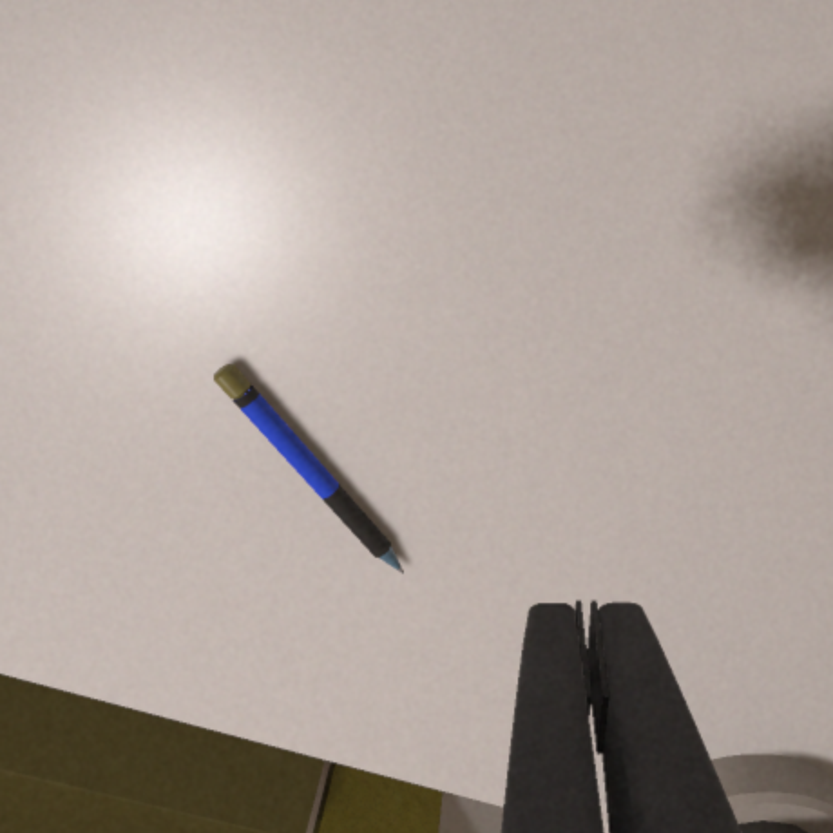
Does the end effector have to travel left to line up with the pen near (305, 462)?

Yes.

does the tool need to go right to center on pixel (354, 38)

No.

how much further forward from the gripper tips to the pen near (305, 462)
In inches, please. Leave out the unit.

3.8

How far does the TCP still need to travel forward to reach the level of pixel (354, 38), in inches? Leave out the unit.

4.1

